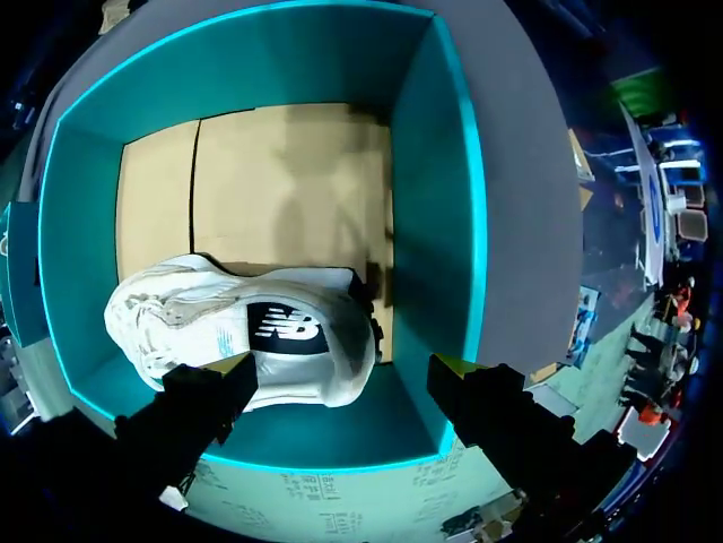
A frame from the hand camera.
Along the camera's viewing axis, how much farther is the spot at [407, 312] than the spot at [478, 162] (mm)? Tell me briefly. 102 mm farther.
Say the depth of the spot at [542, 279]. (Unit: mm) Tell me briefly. Its depth is about 266 mm.
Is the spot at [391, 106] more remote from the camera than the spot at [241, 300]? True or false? True.
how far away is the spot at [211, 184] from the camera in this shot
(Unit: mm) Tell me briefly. Depth: 203 mm.
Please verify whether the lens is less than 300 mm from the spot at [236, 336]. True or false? True.
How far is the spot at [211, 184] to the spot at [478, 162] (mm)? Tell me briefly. Best guess: 235 mm.
